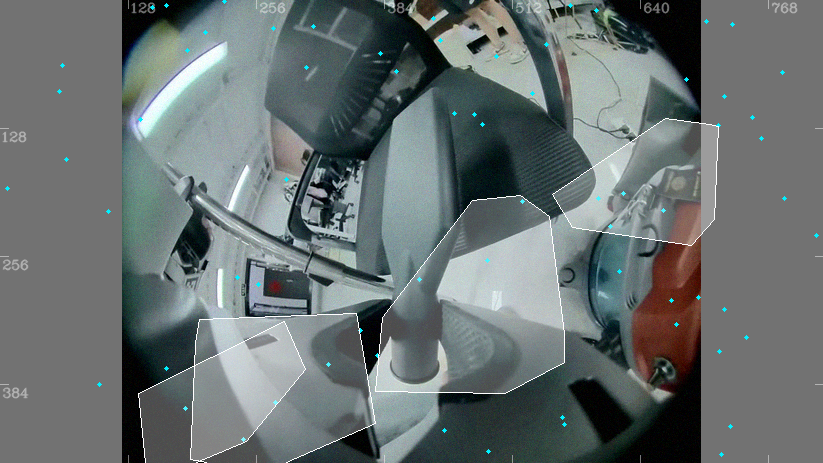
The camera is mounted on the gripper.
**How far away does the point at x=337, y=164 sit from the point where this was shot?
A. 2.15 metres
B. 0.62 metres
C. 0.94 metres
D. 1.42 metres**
A. 2.15 metres

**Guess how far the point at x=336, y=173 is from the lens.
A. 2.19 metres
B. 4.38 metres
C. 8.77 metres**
A. 2.19 metres

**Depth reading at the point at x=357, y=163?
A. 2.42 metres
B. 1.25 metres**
A. 2.42 metres

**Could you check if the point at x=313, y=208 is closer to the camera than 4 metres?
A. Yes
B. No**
A. Yes

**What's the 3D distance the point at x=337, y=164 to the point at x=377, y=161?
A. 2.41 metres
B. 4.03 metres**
A. 2.41 metres

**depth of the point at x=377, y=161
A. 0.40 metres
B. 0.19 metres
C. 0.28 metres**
A. 0.40 metres

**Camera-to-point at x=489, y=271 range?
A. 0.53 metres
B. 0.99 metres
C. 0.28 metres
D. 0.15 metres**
A. 0.53 metres

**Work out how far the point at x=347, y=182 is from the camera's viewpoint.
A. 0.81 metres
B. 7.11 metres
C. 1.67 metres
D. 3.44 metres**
D. 3.44 metres

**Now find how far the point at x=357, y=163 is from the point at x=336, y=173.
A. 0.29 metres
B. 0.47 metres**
B. 0.47 metres

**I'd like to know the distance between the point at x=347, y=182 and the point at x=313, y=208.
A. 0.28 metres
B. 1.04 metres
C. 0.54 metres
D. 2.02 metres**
D. 2.02 metres

